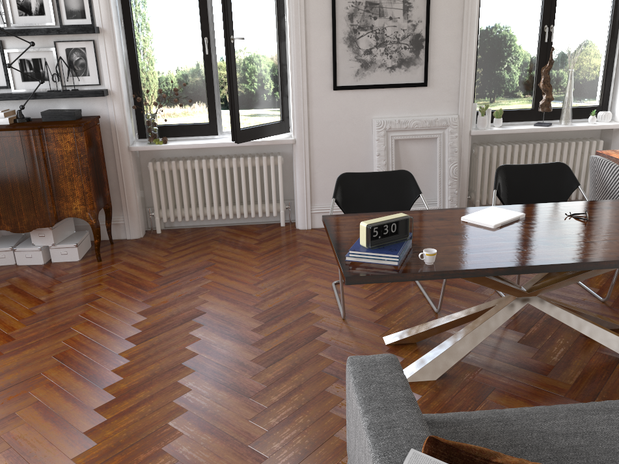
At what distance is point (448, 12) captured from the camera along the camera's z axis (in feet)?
17.3

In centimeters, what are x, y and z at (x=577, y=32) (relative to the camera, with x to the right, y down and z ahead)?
(262, -195, 569)

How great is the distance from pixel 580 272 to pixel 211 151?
3.79 meters

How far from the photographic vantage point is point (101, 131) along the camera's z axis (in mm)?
5324

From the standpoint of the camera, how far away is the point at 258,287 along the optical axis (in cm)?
443

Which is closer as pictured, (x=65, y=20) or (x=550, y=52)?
(x=65, y=20)

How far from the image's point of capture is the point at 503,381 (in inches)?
123

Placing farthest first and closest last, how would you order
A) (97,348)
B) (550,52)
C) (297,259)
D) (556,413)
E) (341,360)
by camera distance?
(550,52)
(297,259)
(97,348)
(341,360)
(556,413)

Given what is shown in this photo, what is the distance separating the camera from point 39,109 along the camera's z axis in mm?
5222

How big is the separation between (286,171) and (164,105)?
1.37 meters

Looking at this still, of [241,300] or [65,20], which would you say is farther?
[65,20]

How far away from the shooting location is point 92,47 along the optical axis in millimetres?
5069

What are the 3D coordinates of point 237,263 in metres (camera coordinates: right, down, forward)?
(-0.61, 0.27, 4.93)

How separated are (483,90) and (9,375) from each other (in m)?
4.82

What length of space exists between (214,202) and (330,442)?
3.47m

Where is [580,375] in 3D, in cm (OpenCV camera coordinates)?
(149, 79, 317)

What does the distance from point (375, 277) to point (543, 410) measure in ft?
2.90

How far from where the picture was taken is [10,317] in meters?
4.06

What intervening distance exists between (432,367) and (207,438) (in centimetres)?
127

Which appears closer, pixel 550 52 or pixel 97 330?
pixel 97 330

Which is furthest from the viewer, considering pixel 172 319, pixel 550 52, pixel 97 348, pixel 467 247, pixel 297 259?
pixel 550 52

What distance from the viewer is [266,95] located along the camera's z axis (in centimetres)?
540

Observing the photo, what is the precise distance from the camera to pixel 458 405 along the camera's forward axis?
294cm
